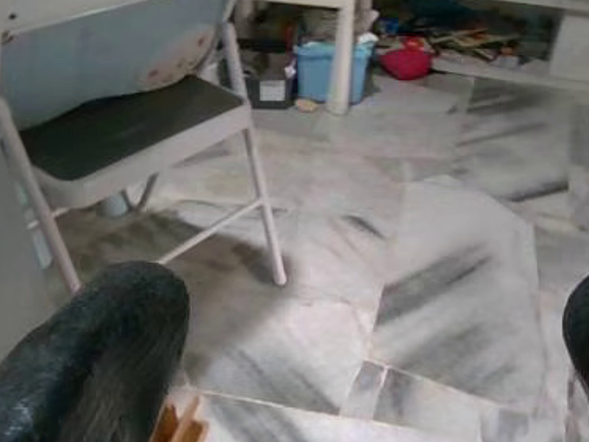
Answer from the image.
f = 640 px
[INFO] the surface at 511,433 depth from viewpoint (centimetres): 99.0
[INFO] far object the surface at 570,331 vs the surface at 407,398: surface at 407,398
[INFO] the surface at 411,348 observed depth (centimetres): 114.0
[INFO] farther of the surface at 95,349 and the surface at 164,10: surface at 164,10
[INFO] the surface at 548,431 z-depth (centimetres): 99.3
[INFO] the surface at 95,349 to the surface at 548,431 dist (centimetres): 107.1
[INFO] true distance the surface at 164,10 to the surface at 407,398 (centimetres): 70.8
